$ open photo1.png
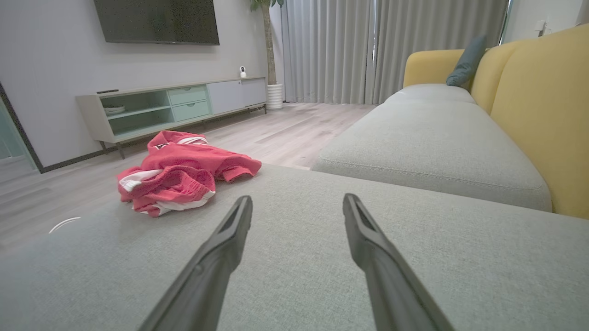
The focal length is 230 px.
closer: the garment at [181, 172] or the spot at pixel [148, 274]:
spot at pixel [148, 274]
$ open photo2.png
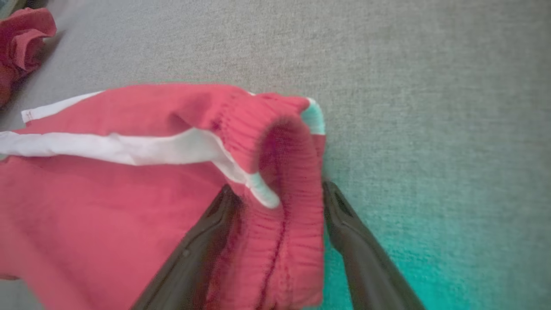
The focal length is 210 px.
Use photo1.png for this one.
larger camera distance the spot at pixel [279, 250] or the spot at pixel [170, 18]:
spot at pixel [170, 18]
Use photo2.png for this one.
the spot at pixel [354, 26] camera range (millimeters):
110
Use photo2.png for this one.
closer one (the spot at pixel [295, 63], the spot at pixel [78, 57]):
spot at pixel [295, 63]
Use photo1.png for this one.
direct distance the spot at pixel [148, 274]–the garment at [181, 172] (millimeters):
173
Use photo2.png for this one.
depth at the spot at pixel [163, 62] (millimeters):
158
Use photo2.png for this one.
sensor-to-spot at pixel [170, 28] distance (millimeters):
168
